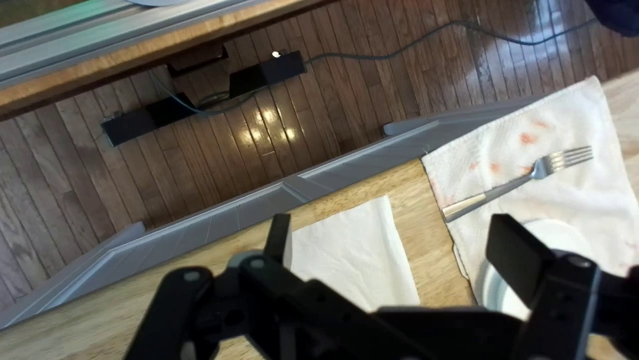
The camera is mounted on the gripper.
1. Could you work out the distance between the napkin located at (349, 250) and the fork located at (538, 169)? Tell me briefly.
261 mm or so.
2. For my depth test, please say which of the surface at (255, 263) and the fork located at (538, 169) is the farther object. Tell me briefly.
Looks like the fork located at (538, 169).
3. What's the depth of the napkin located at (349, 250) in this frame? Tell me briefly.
Roughly 424 mm from the viewpoint.
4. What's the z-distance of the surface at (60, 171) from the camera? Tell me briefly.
Somewhere near 1163 mm.
